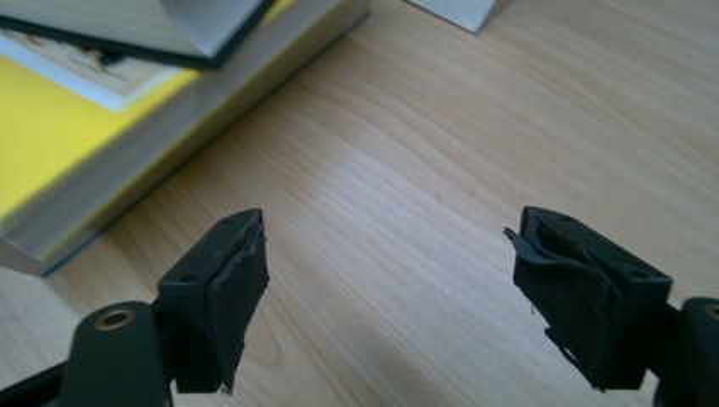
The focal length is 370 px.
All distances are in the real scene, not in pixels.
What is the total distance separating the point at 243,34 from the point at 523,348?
15.6cm

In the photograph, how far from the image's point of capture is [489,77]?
228 mm

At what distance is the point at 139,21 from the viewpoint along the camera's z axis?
0.11m

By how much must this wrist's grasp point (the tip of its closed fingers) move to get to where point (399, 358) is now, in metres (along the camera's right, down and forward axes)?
(0.007, 0.052, 0.027)

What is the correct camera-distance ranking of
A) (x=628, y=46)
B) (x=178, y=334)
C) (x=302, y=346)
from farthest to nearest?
(x=628, y=46) > (x=302, y=346) > (x=178, y=334)

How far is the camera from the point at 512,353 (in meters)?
0.14

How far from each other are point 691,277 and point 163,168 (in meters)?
0.24

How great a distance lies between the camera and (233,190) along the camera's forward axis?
0.574ft

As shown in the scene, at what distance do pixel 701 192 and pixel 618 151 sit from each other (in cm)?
4.3

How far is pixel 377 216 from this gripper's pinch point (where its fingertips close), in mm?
60

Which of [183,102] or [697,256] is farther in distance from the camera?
[697,256]

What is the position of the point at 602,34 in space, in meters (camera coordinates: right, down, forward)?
(0.172, -0.119, 0.258)

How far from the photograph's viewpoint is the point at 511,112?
0.21 meters

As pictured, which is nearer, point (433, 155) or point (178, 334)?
point (178, 334)

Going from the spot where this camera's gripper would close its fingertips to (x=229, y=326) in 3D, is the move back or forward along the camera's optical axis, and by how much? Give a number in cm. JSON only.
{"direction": "back", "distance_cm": 3.9}

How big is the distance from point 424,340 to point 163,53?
0.14 m

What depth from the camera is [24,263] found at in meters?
0.14

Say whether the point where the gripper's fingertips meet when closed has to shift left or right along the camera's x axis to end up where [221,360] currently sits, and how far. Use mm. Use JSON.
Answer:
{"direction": "left", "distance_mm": 35}

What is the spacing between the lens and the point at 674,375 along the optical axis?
0.06 meters

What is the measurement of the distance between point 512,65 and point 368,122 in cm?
10.8

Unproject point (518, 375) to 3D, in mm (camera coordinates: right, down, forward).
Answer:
(60, 65, 139)

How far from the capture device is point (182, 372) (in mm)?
68

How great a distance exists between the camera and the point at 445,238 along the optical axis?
0.17 meters

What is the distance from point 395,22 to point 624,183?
17.2 cm

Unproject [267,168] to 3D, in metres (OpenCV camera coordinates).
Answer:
(-0.045, -0.017, 0.183)

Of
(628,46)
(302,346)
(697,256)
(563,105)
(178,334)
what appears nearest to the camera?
(178,334)
